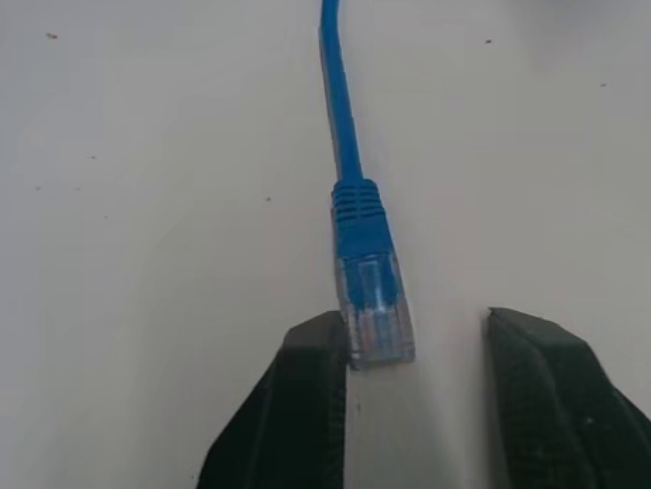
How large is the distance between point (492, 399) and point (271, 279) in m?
0.05

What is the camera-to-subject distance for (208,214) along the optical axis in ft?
0.41

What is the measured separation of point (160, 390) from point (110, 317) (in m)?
0.02

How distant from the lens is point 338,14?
14.8 cm

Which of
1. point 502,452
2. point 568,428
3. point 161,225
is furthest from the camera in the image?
point 161,225

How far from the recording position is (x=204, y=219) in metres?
0.13

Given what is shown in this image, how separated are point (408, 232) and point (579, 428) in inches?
2.39

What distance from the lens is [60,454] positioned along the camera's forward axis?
10.6cm

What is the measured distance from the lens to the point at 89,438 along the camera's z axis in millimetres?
106

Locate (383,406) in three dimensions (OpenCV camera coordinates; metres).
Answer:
(0.011, 0.030, 0.100)

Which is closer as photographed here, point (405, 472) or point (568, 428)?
point (568, 428)

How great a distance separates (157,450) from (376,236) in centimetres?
5.7

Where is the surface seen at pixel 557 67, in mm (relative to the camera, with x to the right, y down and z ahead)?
(58, -45, 138)

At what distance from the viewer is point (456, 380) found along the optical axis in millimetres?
99

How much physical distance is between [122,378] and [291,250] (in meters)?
0.04

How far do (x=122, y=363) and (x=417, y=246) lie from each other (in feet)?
0.21

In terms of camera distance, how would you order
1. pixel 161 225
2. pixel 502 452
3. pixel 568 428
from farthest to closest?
1. pixel 161 225
2. pixel 502 452
3. pixel 568 428

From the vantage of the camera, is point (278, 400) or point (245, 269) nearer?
point (278, 400)

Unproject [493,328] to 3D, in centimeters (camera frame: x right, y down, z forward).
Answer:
(3.0, 1.5, 9.7)

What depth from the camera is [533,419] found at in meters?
0.08

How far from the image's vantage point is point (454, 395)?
9.8cm

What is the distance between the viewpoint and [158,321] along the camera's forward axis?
0.378 feet
